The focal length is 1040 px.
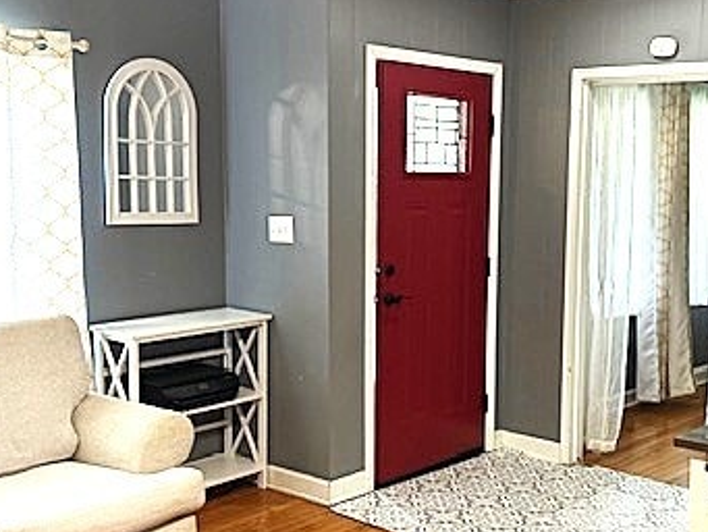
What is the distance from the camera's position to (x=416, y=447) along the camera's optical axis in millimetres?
5096

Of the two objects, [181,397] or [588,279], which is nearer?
[181,397]

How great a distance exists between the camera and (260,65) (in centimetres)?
478

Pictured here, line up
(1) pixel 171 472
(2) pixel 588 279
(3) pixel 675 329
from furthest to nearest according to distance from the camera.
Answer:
(3) pixel 675 329 > (2) pixel 588 279 > (1) pixel 171 472

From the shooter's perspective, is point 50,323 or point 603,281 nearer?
point 50,323

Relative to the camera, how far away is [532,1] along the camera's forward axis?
5.26 m

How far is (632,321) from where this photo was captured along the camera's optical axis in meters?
6.51

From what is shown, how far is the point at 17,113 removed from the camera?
411 centimetres

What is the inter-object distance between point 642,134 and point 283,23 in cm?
250

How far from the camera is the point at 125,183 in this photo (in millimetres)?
4612

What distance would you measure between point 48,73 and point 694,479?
9.50ft

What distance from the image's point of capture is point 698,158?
6.76m

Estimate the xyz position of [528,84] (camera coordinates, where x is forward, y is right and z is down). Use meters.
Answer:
(5.31, 0.89, -0.93)

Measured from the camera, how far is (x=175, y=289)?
4826mm

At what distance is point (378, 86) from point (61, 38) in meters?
1.38

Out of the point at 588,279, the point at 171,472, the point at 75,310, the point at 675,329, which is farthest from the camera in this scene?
the point at 675,329

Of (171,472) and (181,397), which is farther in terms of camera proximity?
(181,397)

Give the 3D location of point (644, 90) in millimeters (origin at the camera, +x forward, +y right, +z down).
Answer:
(6017, 1689, -1018)

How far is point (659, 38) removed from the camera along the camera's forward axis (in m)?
4.82

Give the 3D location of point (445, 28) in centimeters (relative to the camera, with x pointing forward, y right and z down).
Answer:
(499, 44, -114)

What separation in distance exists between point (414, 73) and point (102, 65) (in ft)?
4.62

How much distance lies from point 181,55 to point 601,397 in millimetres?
2808

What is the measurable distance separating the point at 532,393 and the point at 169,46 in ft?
8.31
